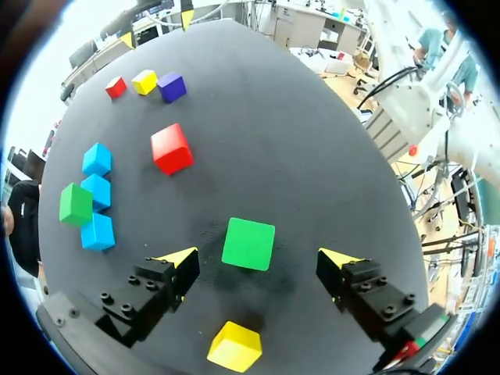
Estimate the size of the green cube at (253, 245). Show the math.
True span ≈ 3.0 cm
Endpoints: (225, 239), (271, 249)
Apparent span = √((271 - 225)² + (249 - 239)²) = 47 px
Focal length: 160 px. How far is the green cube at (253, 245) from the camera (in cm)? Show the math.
Depth = focal length × true span / apparent span = 160 × 3.0 / 47 = 10.2 cm
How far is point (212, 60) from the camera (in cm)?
21.6
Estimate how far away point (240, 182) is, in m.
0.144
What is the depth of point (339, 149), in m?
0.162
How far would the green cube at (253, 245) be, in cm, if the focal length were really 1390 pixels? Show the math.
Depth = focal length × true span / apparent span = 1390 × 3.0 / 47 = 88.7 cm
